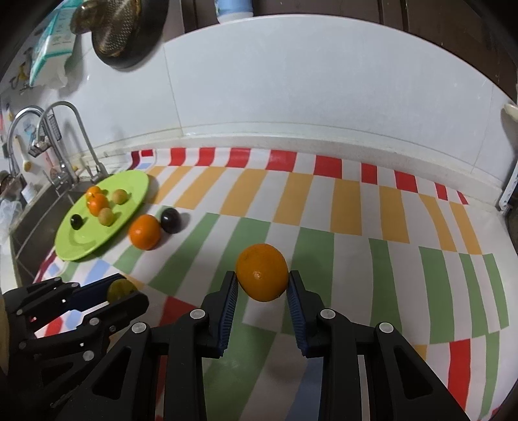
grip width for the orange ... 2.9 centimeters
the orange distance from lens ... 10.5 centimeters
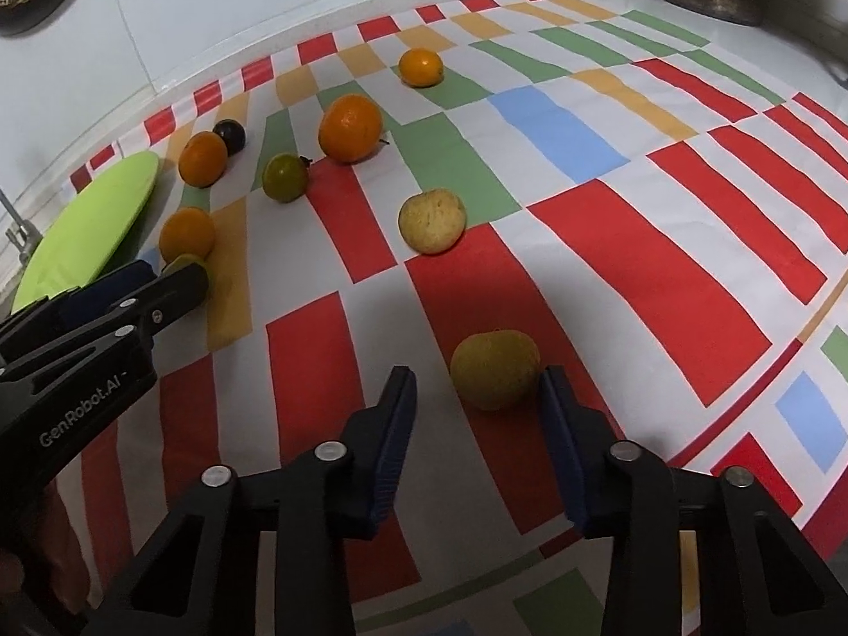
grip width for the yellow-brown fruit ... 2.8 centimeters
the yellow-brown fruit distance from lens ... 11.5 centimeters
